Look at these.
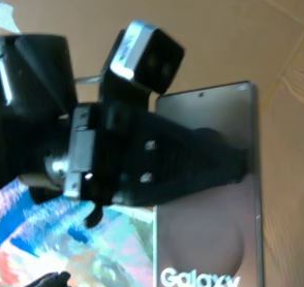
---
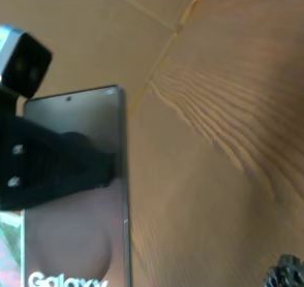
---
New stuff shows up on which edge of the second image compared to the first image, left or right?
Right.
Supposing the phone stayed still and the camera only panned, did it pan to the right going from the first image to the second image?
Yes.
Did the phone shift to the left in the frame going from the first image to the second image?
Yes.
